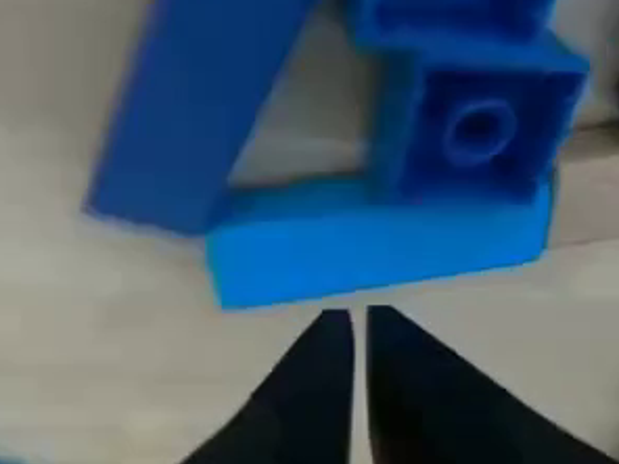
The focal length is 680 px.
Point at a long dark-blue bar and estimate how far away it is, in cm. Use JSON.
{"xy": [193, 47], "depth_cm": 11.5}
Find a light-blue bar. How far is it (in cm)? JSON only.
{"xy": [383, 239], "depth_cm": 14.7}
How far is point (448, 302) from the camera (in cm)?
18.3
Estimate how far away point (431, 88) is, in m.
0.12
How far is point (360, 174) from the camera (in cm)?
15.2
